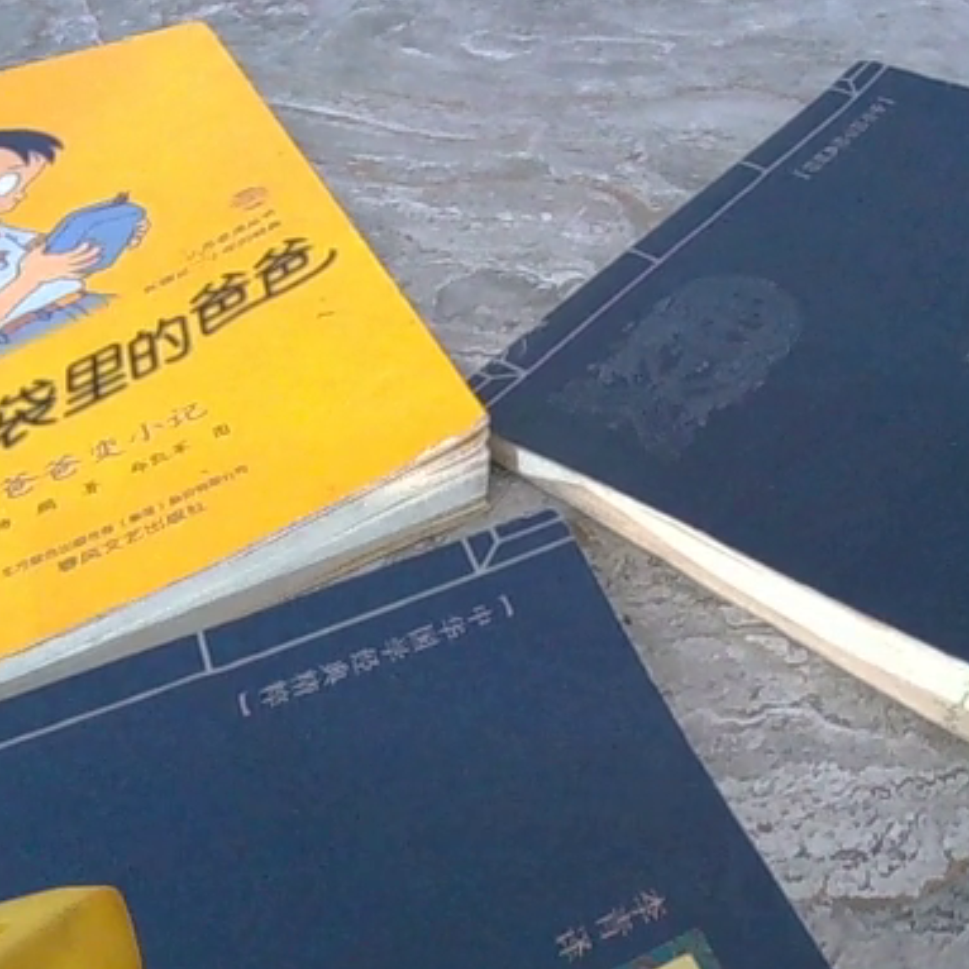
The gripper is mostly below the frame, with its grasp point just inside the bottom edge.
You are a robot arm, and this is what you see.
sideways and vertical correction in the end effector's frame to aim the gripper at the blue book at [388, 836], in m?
left: 0.035 metres, down: 0.028 metres

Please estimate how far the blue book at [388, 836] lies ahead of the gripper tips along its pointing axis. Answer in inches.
~1.8 inches

